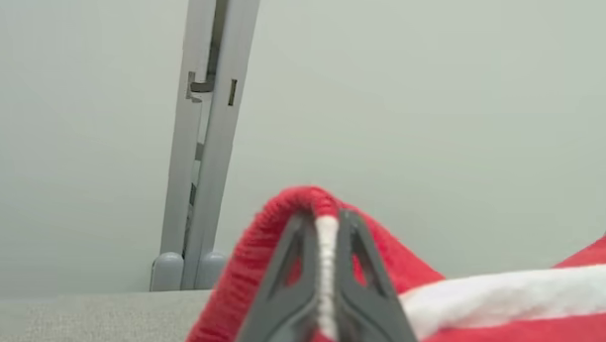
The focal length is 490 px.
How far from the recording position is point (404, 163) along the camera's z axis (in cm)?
79.4

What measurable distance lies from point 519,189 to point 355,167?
1.248ft

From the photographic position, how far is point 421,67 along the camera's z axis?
73.3 centimetres

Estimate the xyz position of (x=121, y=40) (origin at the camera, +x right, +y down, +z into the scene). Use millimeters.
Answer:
(-209, -151, 564)

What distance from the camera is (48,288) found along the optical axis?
64.3 centimetres

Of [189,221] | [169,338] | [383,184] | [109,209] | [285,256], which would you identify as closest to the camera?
[285,256]

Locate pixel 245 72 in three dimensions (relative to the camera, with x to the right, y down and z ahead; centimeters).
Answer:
(-7.4, -12.8, 63.7)

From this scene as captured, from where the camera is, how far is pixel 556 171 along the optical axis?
37.45 inches

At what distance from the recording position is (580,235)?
3.488ft

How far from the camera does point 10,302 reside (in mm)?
360

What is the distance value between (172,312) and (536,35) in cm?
71.9

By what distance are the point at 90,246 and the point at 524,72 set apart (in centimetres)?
73.4

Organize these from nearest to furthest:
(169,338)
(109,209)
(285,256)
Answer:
(285,256)
(169,338)
(109,209)

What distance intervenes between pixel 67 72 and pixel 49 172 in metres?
0.126

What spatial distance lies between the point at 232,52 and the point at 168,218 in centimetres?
24.6

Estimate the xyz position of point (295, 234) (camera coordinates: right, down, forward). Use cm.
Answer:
(-0.1, 1.2, 9.3)

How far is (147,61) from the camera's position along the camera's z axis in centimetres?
58.4

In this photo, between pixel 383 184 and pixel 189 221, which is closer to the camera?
pixel 189 221

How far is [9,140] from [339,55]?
426 mm

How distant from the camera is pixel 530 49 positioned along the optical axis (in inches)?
31.38

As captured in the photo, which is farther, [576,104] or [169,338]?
[576,104]

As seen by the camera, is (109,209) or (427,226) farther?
(427,226)

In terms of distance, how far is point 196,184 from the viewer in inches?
26.93
